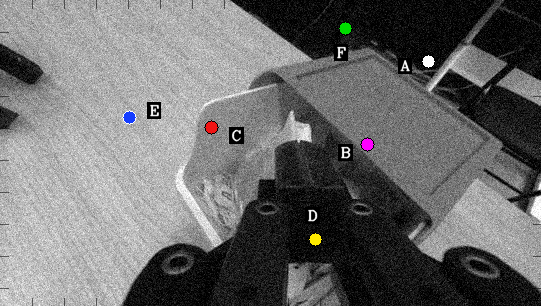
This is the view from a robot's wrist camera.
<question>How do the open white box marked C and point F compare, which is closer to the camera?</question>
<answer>the open white box marked C</answer>
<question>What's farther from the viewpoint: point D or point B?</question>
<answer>point B</answer>
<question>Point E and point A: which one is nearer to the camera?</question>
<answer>point E</answer>
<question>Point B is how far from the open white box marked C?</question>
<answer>10.3 cm</answer>
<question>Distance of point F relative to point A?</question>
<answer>71.5 cm</answer>
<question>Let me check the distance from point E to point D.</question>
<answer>28.4 cm</answer>
